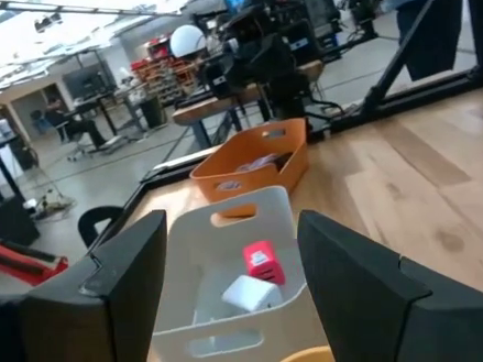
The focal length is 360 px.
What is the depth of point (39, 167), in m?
4.621
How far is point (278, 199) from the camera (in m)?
0.407
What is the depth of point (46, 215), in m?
3.940
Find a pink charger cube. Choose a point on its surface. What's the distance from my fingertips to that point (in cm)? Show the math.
Where the fingertips would meet: pixel (240, 229), depth ≈ 11.0 cm
Pink charger cube: pixel (264, 269), depth ≈ 36.7 cm
Forward = object depth − fingertip depth = 36.7 − 11.0 = 25.7 cm
Right of the fingertips ≈ 4.9 cm
Down from the fingertips ≈ 8.6 cm
Total distance = √(forward² + right² + down²) = √(25.7² + 4.9² + 8.6²) = 27.5 cm
